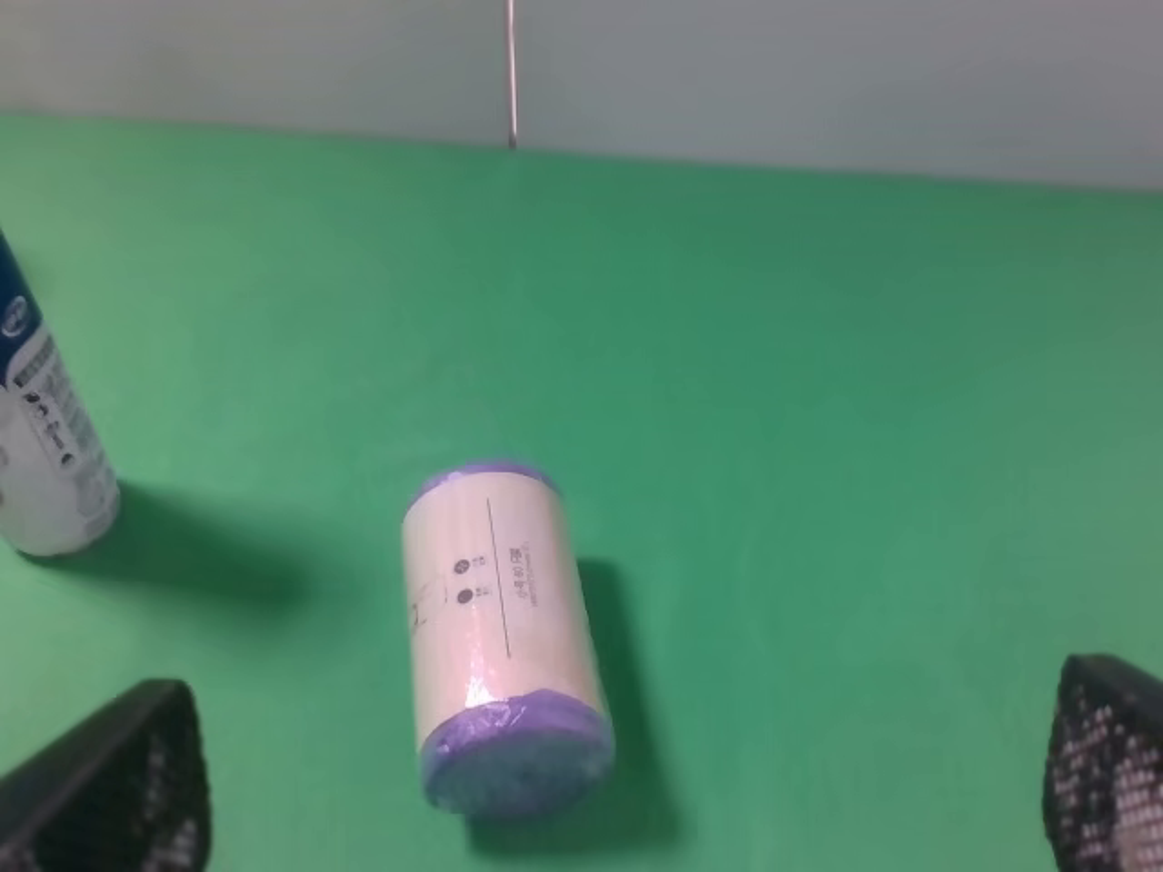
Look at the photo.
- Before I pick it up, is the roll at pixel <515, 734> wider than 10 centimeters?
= No
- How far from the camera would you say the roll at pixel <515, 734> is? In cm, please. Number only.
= 33.4
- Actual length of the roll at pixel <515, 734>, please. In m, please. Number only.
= 0.124
